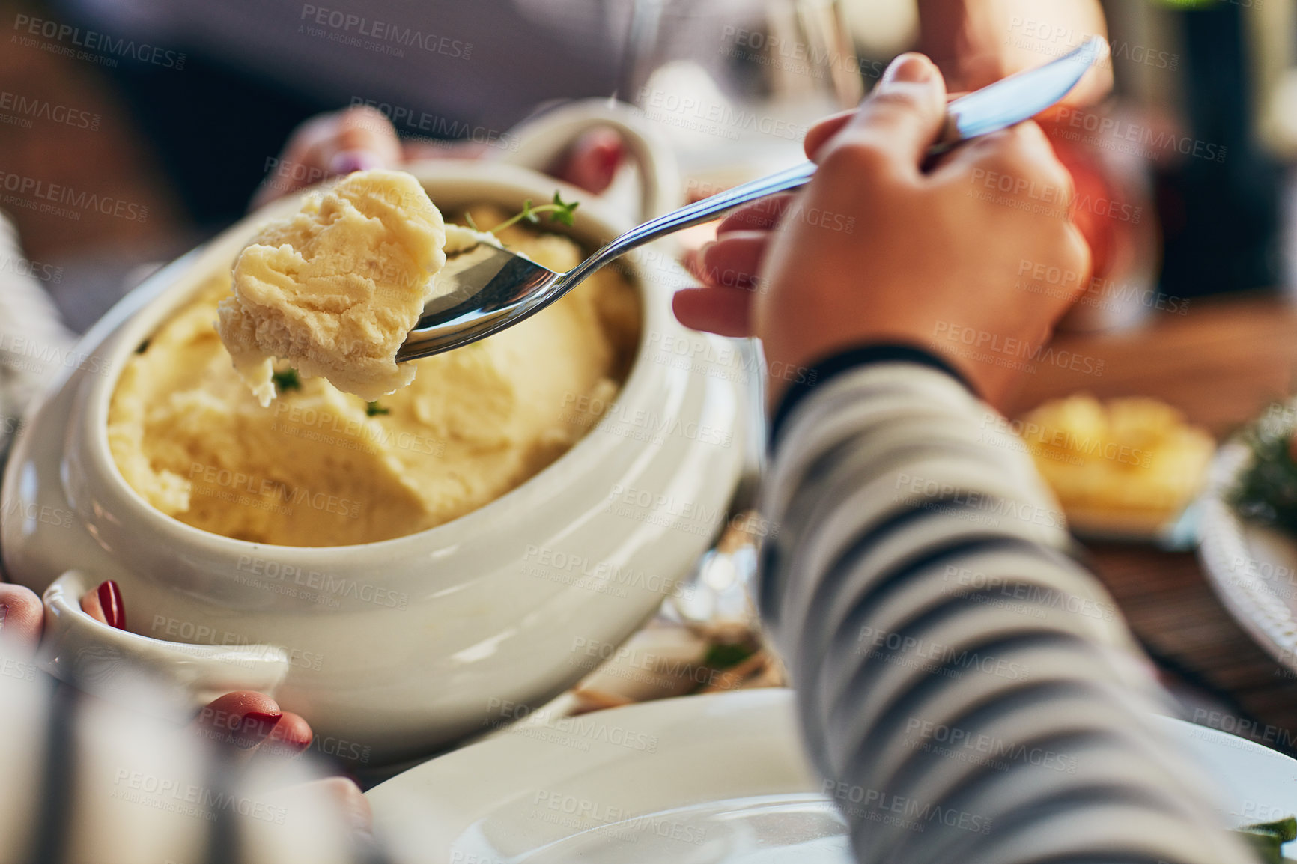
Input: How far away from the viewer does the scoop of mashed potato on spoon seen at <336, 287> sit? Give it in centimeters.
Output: It's 30.3 centimeters away.
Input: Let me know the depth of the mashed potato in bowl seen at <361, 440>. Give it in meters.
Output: It's roughly 0.341 meters from the lens.
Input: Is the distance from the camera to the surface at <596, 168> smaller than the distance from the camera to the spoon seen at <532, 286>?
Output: no
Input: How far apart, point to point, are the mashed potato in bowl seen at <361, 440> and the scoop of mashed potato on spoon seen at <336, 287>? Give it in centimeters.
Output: Roughly 5.4 centimeters.
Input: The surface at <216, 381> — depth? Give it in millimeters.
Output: Depth: 362 millimeters.
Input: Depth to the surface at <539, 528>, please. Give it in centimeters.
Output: Estimated at 32.1 centimeters.
